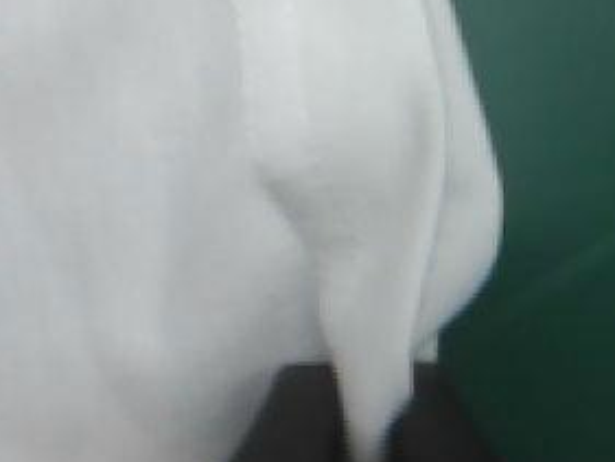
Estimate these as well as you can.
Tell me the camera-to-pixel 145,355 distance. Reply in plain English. In camera coordinates, pixel 145,355 has a depth of 12.2 cm.
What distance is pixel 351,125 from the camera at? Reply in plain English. Along the camera's viewing axis, pixel 351,125 is 11.6 cm out.
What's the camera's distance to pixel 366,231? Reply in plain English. Pixel 366,231 is at a depth of 11.8 cm.
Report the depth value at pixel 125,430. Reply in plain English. Measured from the camera, pixel 125,430 is 12.4 cm away.
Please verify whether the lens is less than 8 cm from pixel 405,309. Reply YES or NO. NO.
